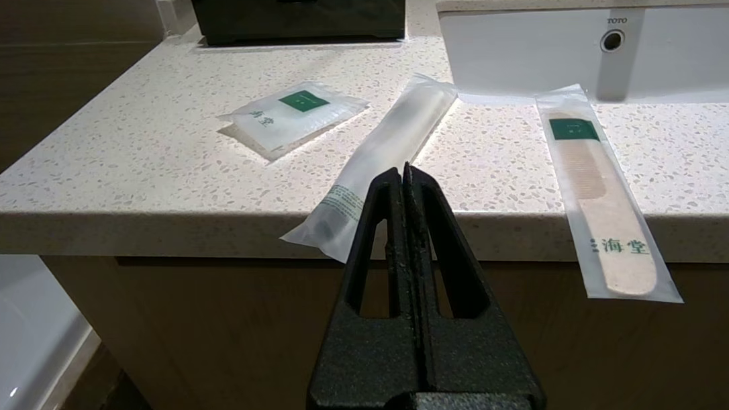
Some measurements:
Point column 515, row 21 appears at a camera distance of 579 mm.
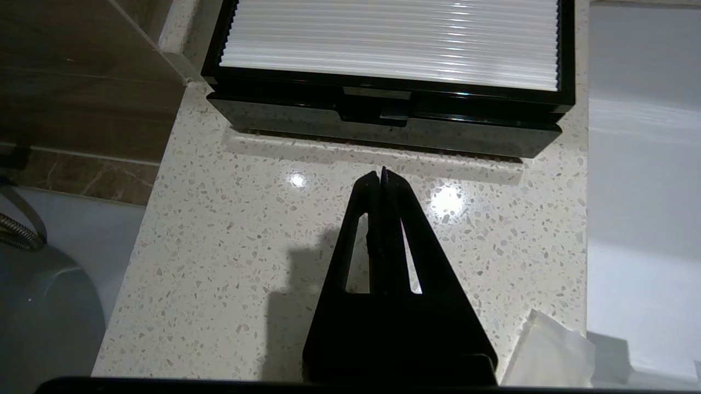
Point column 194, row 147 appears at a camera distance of 280 mm.
